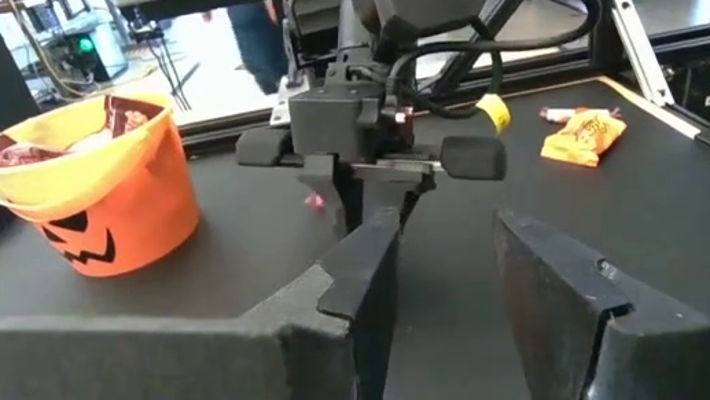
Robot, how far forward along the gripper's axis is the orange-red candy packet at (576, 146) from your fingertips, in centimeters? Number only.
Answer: 30.4
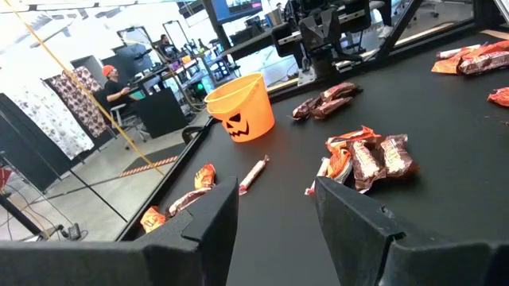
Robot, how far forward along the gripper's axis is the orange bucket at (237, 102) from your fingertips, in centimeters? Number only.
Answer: 43.4
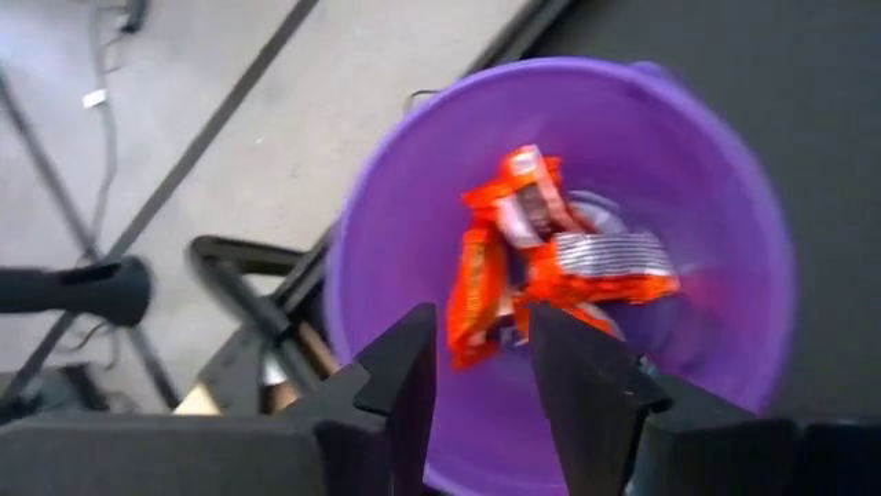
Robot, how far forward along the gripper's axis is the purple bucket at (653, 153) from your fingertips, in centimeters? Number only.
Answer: 7.5
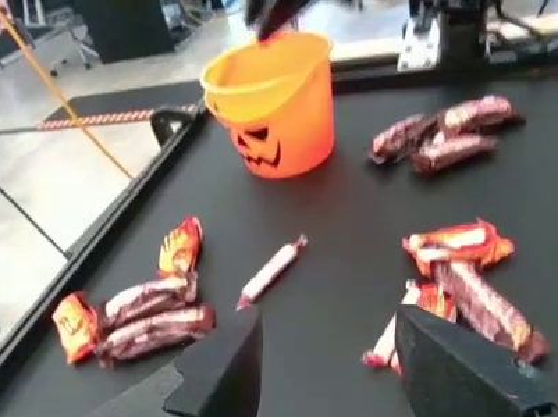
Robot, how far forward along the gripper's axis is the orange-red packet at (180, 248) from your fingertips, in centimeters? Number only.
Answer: 31.6
